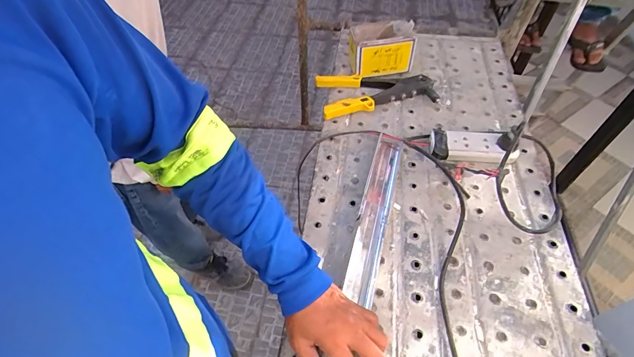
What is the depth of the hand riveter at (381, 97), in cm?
75.9
